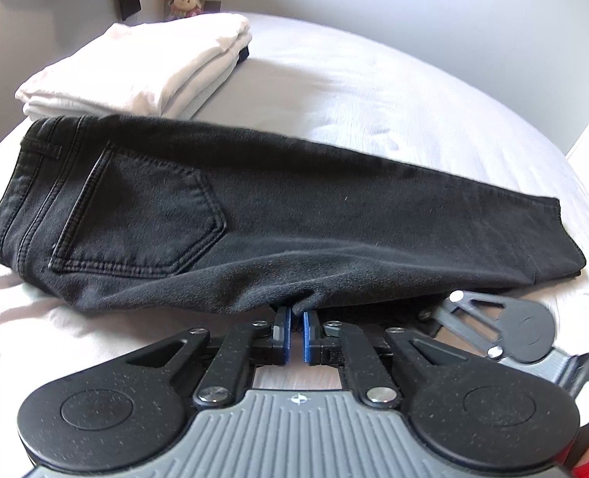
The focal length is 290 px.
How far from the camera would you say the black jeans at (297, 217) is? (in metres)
0.293
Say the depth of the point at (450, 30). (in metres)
1.266
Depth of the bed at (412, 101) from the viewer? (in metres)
0.579
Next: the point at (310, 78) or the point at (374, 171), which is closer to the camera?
point at (374, 171)
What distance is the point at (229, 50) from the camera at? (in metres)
0.404
